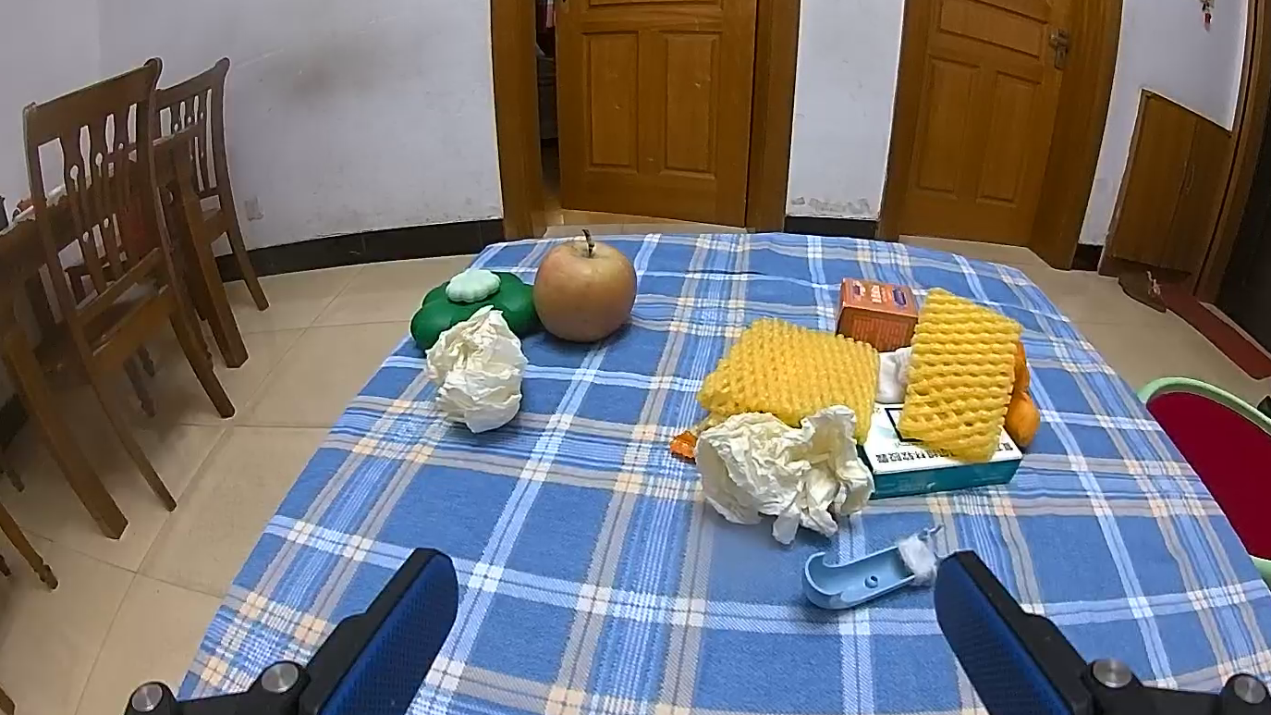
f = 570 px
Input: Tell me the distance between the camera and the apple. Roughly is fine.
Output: 0.34 m
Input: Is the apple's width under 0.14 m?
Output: yes
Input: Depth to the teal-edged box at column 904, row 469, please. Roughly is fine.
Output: 0.25 m
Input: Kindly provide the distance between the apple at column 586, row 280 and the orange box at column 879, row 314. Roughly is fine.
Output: 0.18 m
